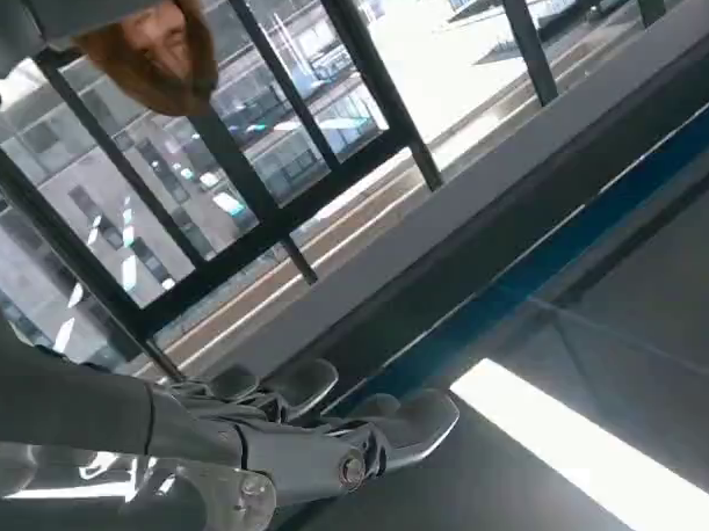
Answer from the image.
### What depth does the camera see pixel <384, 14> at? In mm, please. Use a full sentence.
In this image, the depth of pixel <384, 14> is roughly 2785 millimetres.

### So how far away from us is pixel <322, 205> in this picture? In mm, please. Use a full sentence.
Seen from the camera, pixel <322, 205> lies at a depth of 3096 millimetres.

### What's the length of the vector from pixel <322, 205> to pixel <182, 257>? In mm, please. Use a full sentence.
The estimated distance from pixel <182, 257> to pixel <322, 205> is 949 millimetres.

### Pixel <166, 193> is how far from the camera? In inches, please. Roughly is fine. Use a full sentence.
Pixel <166, 193> lies at roughly 119 inches from the camera.

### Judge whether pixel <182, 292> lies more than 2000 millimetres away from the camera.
Yes

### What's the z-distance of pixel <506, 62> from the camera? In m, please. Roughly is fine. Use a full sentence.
Pixel <506, 62> lies at roughly 2.92 metres from the camera.

